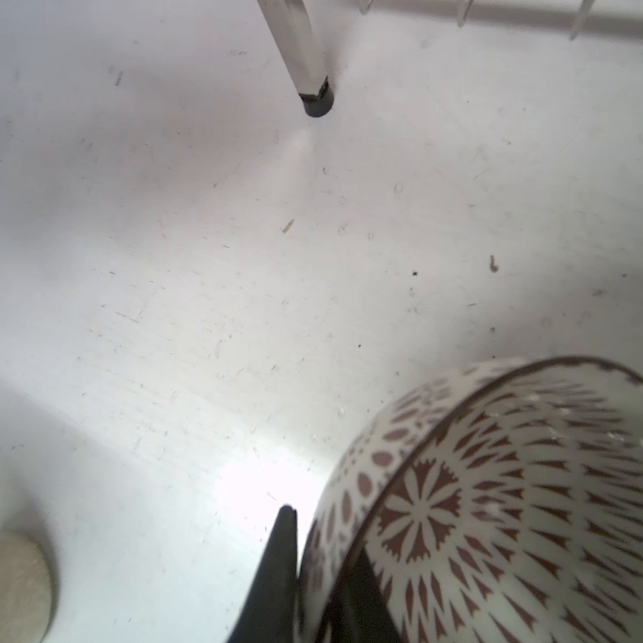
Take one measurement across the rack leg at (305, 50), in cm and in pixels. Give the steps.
Actual size ≈ 1.7 cm
Edges: (283, 60), (319, 45)
Size in pixels = √((319 - 283)² + (60 - 45)²) = 39 px
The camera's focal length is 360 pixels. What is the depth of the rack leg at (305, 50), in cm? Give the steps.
Depth = focal length × actual size / size in pixels = 360 × 1.7 / 39 = 15.7 cm
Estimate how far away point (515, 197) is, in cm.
15.5
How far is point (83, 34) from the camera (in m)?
0.247
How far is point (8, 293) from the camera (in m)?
0.235
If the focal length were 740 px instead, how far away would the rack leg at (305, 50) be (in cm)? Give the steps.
Depth = focal length × actual size / size in pixels = 740 × 1.7 / 39 = 32.3 cm
